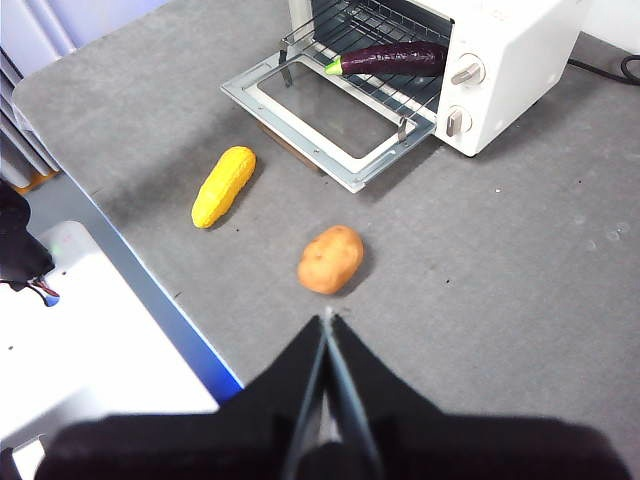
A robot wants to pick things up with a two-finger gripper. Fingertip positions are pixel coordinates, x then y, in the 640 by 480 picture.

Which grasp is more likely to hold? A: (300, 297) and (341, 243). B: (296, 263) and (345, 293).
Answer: B

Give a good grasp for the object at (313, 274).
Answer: [[303, 243], [362, 283]]

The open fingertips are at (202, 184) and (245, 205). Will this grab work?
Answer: Yes

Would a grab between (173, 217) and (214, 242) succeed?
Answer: No

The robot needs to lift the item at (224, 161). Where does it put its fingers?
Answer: [[207, 175], [256, 192]]

